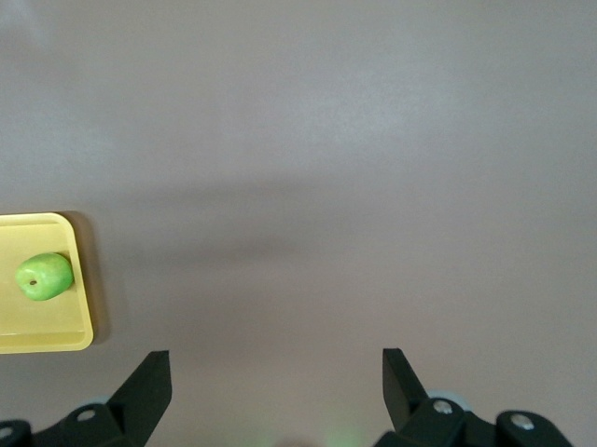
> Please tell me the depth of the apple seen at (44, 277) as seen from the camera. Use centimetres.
59.7
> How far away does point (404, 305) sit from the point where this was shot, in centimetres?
67.0
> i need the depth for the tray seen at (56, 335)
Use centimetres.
68.9
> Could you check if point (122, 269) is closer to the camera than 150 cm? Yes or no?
Yes.
